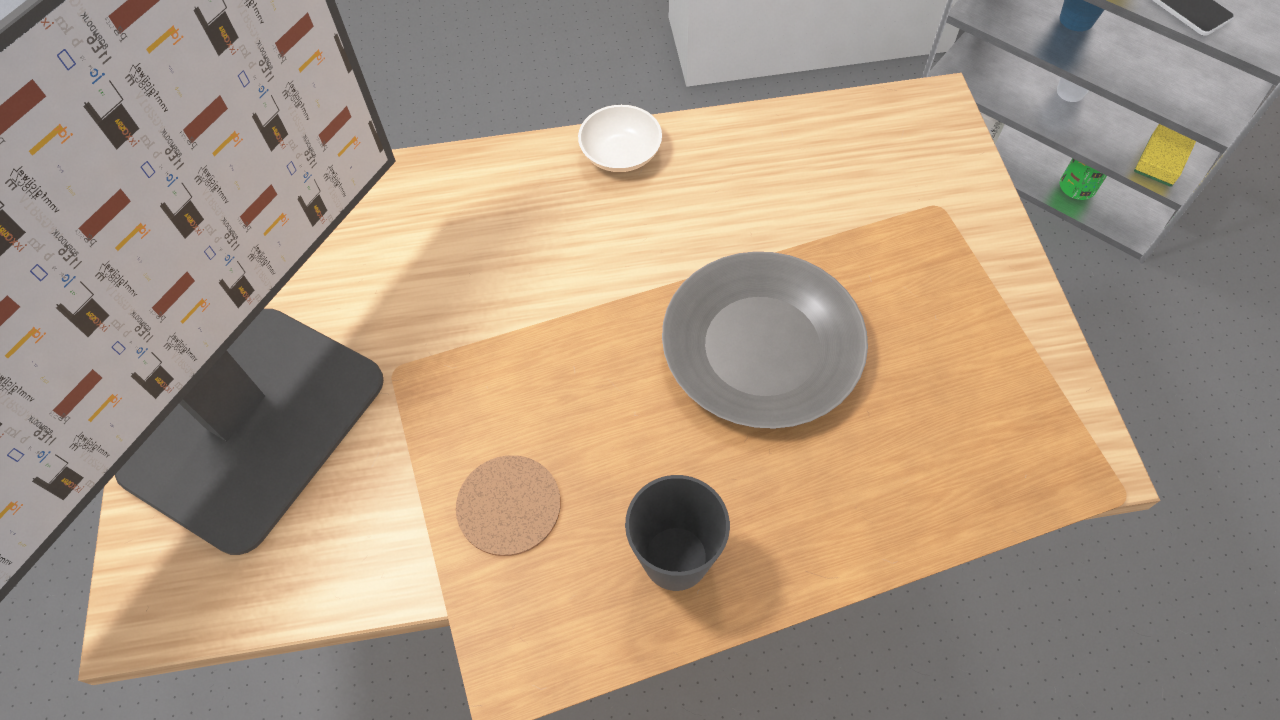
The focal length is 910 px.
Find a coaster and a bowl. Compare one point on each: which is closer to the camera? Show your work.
Coaster: at (508, 505), depth ≈ 82.2 cm
Bowl: at (620, 138), depth ≈ 103.5 cm
Depths: 82.2 < 103.5
Closer to the camera: coaster
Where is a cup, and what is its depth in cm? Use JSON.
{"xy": [677, 530], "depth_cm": 80.7}
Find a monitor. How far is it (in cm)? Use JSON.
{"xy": [172, 259], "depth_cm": 68.5}
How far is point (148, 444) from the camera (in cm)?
85.5
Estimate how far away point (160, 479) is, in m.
0.84
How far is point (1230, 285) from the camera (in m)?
1.84
